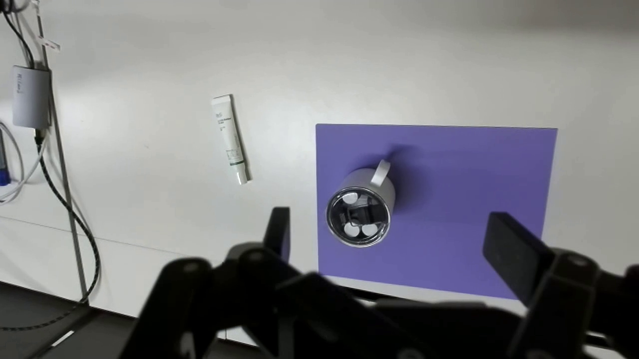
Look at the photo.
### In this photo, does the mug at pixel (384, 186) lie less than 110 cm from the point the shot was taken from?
yes

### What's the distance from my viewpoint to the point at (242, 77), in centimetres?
56.4 cm, roughly.

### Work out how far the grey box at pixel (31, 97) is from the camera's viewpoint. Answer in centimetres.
Its depth is about 65.1 cm.

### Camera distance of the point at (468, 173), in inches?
It's roughly 20.5 in from the lens.

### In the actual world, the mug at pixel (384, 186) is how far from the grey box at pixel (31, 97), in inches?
They're about 25.1 in apart.

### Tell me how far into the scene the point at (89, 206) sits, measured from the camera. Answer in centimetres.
It's roughly 72.4 cm from the lens.

